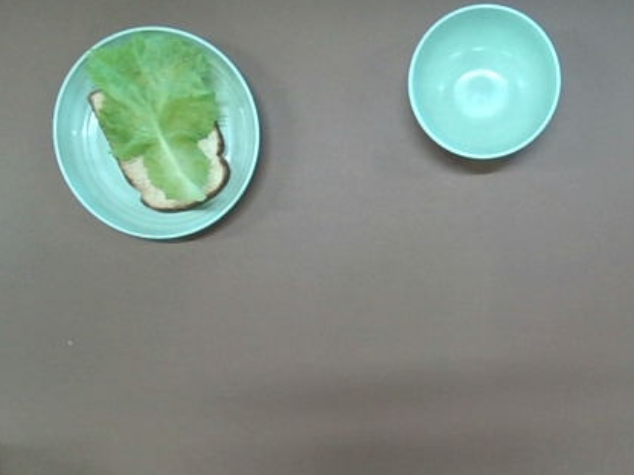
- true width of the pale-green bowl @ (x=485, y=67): 14cm
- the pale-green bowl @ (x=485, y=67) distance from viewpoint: 56cm
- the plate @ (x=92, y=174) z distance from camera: 58cm
